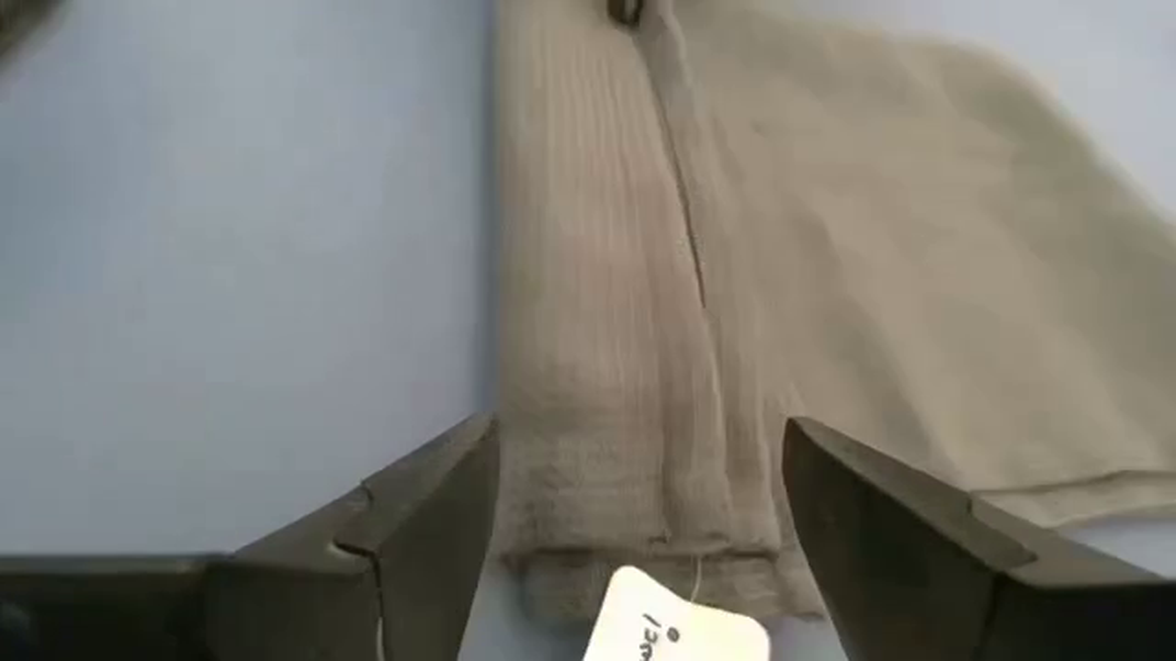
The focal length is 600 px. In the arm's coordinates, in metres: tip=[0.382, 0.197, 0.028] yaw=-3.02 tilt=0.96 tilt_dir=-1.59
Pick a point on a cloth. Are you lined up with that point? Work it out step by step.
Cloth: pixel (827, 237)
Where the gripper would land if lowered straight down: (613, 485)
Gap right in the picture: about 0.081 m
Gap up in the picture: about 0.098 m
Picture right, in the arm's axes = (cos(yaw), sin(yaw)) = (cos(-3.02), sin(-3.02)) = (-0.993, -0.121)
Picture up, in the arm's axes = (-sin(yaw), cos(yaw)) = (0.121, -0.993)
Move = gap right * picture right + gap up * picture up = 0.081 * (-0.993, -0.121) + 0.098 * (0.121, -0.993) = (-0.069, -0.107) m
Target = tip + move = (0.382, 0.197) + (-0.069, -0.107) = (0.313, 0.090) m
Distance to move = sqrt((-0.069)^2 + (-0.107)^2) = 0.127 m
Lined up (within 0.02 m)? 0.127 >= 0.02, so no
